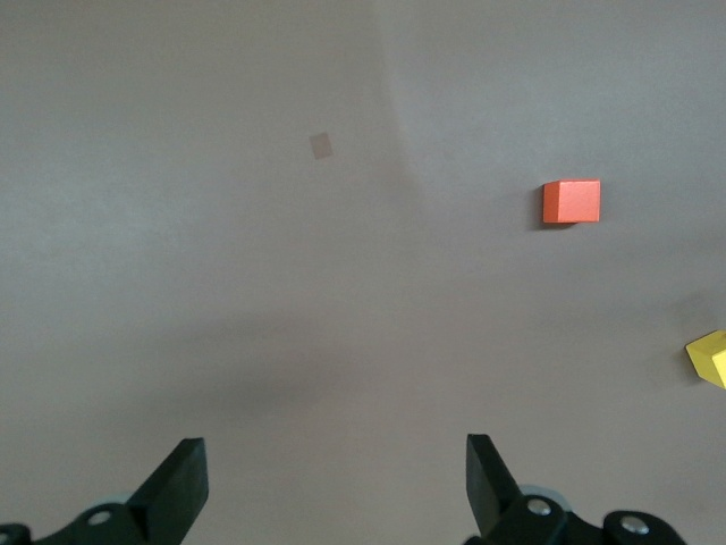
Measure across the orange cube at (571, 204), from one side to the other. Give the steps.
Actual span ≈ 5.0 cm
Edge pixels: (571, 179), (571, 223)
Span in the image = 223 − 179 = 44 px
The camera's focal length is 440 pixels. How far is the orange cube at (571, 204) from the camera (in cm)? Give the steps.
Depth = focal length × actual span ÷ span in the image = 440 × 5.0 ÷ 44 = 50.0 cm
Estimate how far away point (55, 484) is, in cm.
61.6
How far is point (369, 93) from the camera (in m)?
0.54
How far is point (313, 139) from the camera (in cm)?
55.0
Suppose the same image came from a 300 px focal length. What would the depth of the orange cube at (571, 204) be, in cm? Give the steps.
Depth = focal length × actual span ÷ span in the image = 300 × 5.0 ÷ 44 = 34.1 cm
